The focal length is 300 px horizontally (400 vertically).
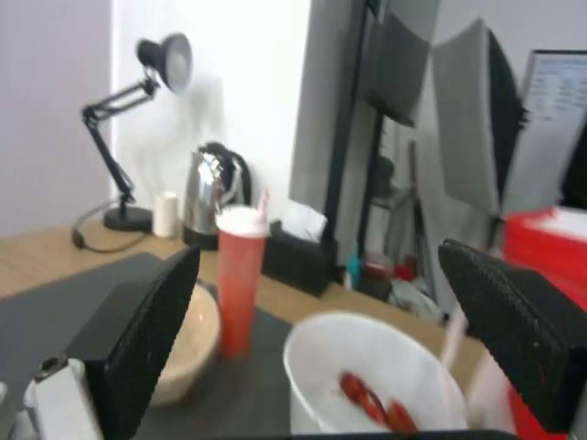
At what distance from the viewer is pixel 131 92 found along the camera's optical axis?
86.3 cm

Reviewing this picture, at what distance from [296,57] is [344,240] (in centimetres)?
75.3

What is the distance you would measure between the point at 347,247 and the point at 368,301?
2.111 feet

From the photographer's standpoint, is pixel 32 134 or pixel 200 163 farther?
pixel 32 134

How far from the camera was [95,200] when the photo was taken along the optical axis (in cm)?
124.5

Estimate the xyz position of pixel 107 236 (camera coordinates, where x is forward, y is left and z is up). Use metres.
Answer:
(0.836, 0.535, -0.030)

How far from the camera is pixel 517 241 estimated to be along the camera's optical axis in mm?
246

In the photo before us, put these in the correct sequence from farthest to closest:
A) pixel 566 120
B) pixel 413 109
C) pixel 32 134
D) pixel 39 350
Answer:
1. pixel 566 120
2. pixel 413 109
3. pixel 32 134
4. pixel 39 350

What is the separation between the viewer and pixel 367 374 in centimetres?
49.9

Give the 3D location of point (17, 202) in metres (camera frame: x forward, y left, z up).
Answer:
(1.070, 1.013, 0.056)

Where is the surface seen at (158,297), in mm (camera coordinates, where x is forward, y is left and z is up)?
(88, 41, -17)

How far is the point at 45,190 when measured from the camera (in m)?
1.120

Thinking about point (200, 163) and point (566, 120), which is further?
point (566, 120)

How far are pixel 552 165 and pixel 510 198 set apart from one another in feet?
0.964

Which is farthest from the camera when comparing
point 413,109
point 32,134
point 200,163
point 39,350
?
point 413,109

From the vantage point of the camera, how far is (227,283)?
19.13 inches

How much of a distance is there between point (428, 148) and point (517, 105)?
139.6cm

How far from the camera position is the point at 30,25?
1.005m

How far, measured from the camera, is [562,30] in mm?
2241

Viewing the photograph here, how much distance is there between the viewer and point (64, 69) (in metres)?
1.092

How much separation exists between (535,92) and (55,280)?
273.5cm

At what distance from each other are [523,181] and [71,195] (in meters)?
2.776

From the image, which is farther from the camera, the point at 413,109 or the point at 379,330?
the point at 413,109
